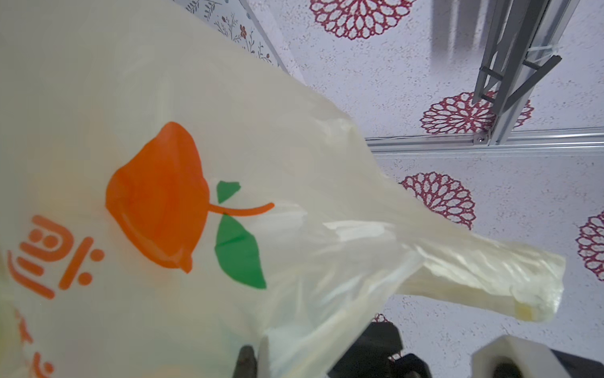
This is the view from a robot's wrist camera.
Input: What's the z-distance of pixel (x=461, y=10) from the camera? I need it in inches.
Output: About 19 inches
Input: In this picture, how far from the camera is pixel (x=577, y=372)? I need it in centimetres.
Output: About 13 centimetres
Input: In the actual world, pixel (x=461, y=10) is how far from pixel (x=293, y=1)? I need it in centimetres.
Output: About 27 centimetres
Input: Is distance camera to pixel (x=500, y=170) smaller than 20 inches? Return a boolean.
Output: False
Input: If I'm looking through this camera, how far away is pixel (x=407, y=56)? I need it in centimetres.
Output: About 57 centimetres
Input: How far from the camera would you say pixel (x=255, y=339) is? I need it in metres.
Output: About 0.12 metres
